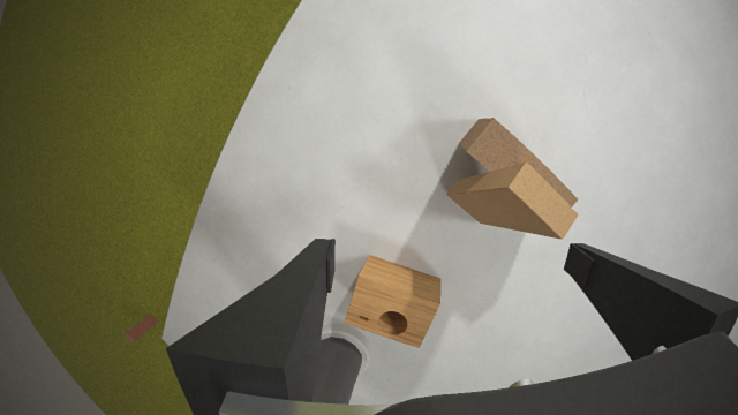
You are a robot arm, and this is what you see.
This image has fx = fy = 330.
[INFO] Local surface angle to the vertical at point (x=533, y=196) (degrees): 72
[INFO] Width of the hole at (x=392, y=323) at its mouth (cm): 3.4
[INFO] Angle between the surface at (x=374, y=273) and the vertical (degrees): 0
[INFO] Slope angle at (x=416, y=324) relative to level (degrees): 0
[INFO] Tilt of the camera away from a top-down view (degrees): 19
